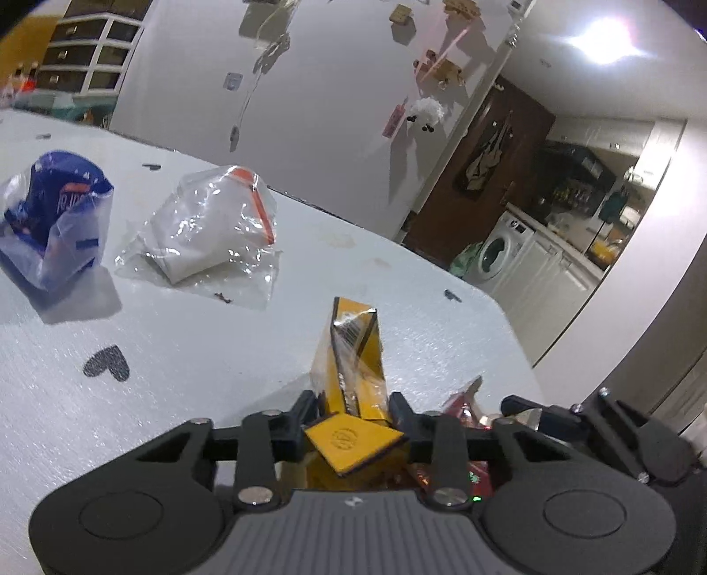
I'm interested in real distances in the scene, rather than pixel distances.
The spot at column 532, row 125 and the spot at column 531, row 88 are 0.41 metres apart.
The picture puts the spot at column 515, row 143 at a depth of 2.51 metres.
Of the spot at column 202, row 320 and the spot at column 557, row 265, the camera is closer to the spot at column 202, row 320.
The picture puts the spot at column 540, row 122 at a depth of 2.35 metres.
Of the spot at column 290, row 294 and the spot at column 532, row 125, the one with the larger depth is the spot at column 532, row 125.
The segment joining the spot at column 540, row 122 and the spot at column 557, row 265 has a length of 1.76 metres.
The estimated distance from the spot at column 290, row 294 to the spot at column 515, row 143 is 3.22 metres.
